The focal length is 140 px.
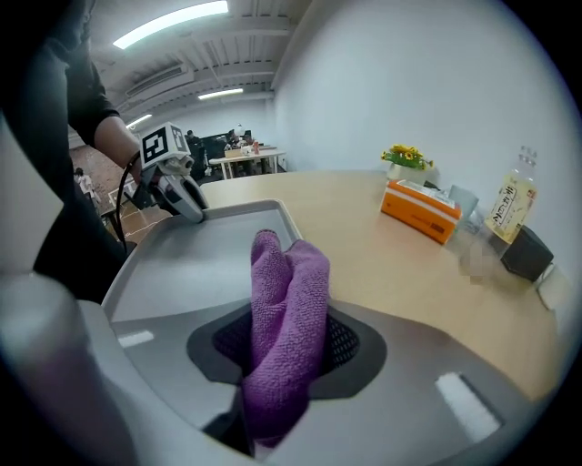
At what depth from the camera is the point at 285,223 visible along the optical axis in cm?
21.5

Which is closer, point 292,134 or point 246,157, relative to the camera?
point 246,157

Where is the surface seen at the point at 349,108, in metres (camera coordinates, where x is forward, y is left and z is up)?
(0.819, -0.470, 0.962)

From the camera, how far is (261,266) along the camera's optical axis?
0.308 ft

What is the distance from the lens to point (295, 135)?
6.913 feet

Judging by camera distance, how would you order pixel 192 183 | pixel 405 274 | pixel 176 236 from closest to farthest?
pixel 405 274
pixel 176 236
pixel 192 183

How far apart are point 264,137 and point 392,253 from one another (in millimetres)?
5104

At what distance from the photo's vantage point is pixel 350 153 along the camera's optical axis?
0.988m

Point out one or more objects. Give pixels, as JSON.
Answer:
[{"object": "cloth", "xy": [286, 301]}]

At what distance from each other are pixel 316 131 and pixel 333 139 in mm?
432

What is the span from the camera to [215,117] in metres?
3.332

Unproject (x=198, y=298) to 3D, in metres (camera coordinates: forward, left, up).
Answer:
(0.120, 0.096, -0.072)

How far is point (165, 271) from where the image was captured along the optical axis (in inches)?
5.67

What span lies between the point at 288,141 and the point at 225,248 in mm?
2948

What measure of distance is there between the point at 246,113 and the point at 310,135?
3.666m

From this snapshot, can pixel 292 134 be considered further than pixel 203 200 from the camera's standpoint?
Yes

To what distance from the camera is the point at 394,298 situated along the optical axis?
124 millimetres

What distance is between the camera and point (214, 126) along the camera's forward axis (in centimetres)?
344.2
